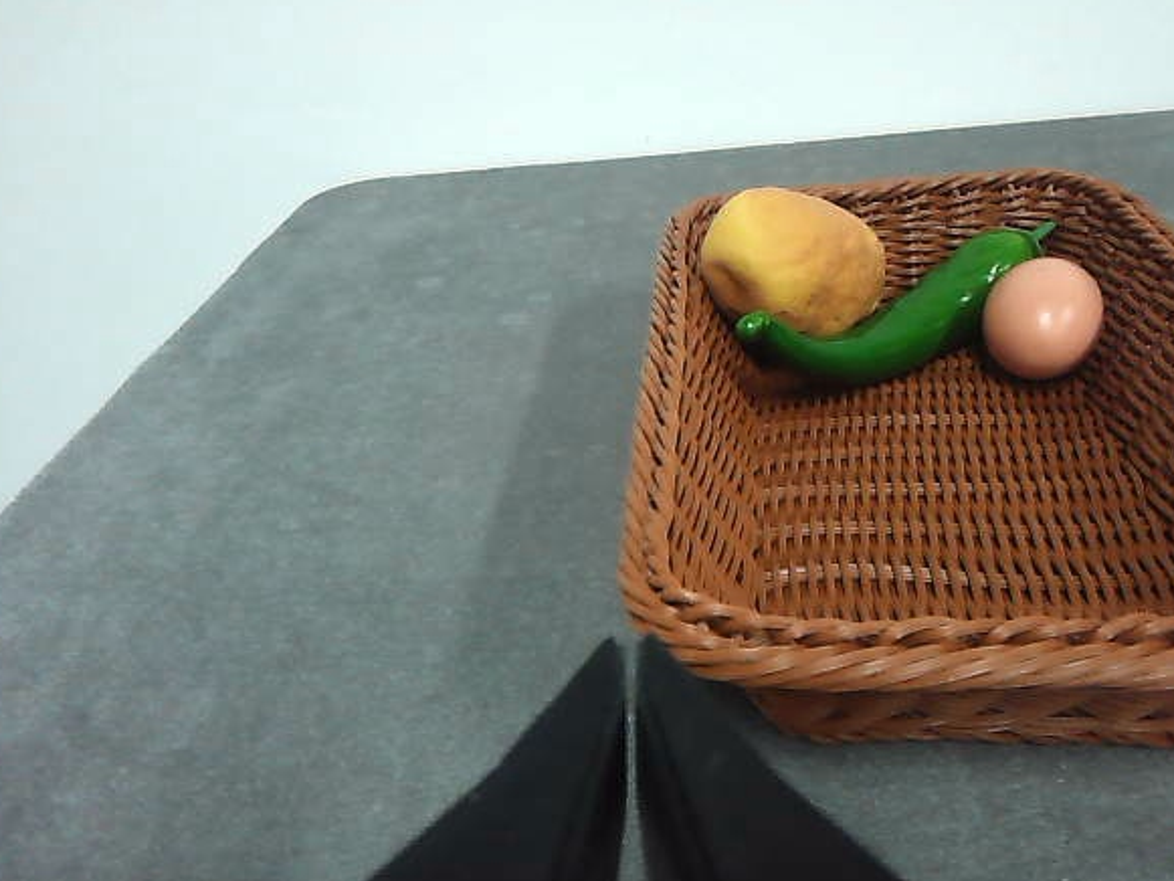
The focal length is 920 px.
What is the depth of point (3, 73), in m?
0.673
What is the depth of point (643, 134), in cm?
69.4
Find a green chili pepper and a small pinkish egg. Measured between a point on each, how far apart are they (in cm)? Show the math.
Green chili pepper: pixel (902, 322), depth ~ 36.8 cm
Small pinkish egg: pixel (1039, 318), depth ~ 34.5 cm
Offset across the image ~ 4.4 cm
Depth offset = 36.8 - 34.5 = 2.3 cm
Distance = sqrt(offset across the image**2 + depth offset**2) = sqrt(4.4**2 + 2.3**2) = 5.0 cm
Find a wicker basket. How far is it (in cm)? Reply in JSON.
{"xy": [877, 655], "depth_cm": 19.4}
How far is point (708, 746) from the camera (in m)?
0.091
